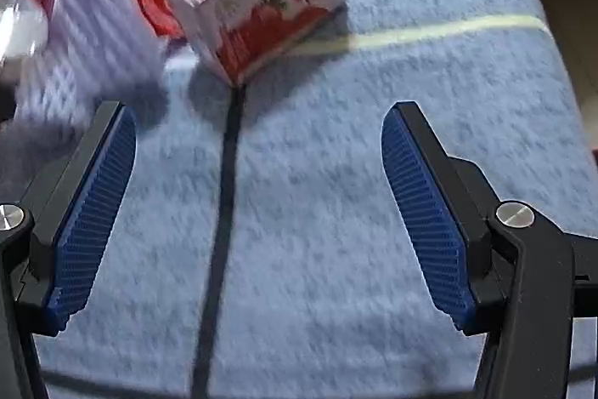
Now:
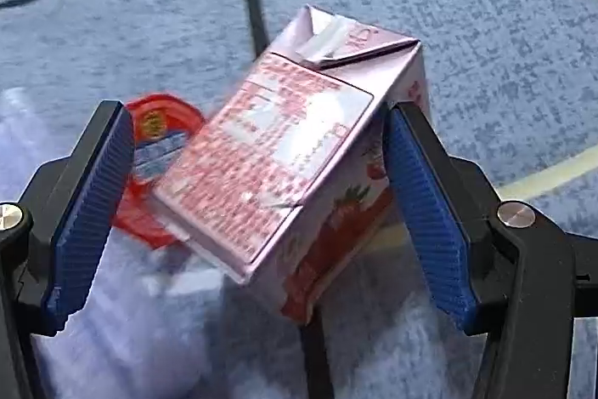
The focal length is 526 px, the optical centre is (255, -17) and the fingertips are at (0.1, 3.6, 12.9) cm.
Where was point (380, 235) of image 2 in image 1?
[296, 47]
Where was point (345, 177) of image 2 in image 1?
out of view
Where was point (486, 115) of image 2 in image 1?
out of view
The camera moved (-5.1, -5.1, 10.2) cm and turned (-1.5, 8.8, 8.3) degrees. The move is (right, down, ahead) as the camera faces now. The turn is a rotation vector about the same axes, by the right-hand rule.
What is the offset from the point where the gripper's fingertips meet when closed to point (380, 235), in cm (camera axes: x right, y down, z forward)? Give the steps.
Match in image 1: (296, 47)
Lens distortion: too large to triangulate
Depth ≈ 13.7 cm
Right of the camera ≈ 3.7 cm
Down from the camera ≈ 7.3 cm
Offset = (right, down, depth) - fingertips = (3.7, 7.3, 13.7) - (0.1, 3.6, 12.9) = (3.6, 3.7, 0.8) cm
If I closed now, would that point be between the fingertips? no
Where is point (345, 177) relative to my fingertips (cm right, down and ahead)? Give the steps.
Match in image 1: out of view, so can't triangulate
Depth ≈ 11.2 cm
Right of the camera ≈ 2.1 cm
Down from the camera ≈ 4.4 cm
Offset = (right, down, depth) - fingertips = (2.1, 4.4, 11.2) - (0.1, 3.6, 12.9) = (2.0, 0.8, -1.7) cm
If I closed now, would that point be between the fingertips? yes
